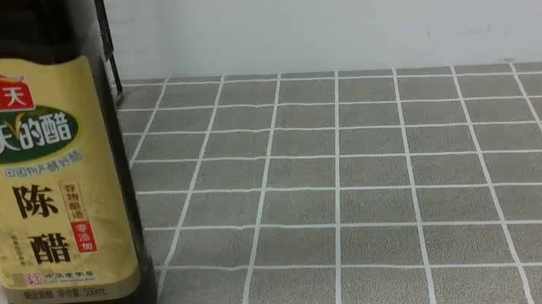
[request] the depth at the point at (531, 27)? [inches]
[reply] 22.5 in
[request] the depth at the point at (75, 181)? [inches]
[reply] 11.3 in
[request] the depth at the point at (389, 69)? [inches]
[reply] 23.4 in
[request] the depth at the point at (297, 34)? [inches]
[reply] 23.1 in
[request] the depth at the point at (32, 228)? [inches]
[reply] 11.6 in
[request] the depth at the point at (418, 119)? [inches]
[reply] 20.5 in
